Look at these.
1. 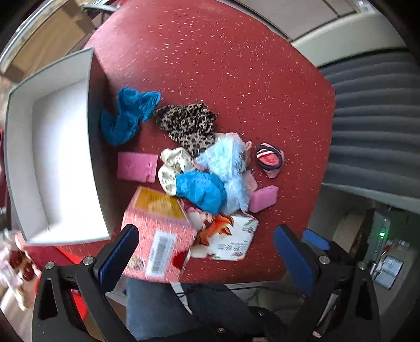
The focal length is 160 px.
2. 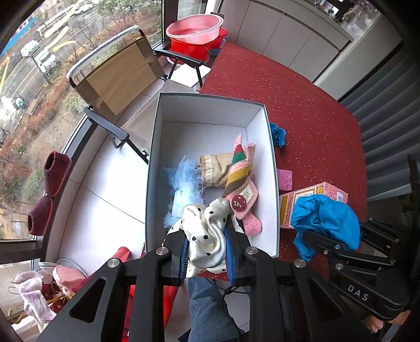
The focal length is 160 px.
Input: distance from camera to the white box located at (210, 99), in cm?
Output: ~25.7cm
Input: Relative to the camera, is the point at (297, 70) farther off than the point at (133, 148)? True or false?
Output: true
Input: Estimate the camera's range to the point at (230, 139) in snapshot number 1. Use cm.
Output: ~22.6cm
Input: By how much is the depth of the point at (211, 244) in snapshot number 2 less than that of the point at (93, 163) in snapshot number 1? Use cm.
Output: 7.3cm
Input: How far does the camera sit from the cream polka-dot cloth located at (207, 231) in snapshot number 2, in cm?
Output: ~9.4cm
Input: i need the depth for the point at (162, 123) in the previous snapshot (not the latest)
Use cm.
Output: ~25.1cm
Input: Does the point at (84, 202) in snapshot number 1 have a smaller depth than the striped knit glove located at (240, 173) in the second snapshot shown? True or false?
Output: true
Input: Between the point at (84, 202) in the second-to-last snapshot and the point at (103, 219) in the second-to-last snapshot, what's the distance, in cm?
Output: ~3.5cm
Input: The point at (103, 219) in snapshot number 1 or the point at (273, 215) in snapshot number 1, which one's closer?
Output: the point at (103, 219) in snapshot number 1
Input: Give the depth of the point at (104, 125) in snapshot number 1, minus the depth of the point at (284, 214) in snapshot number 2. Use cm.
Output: -8.0cm
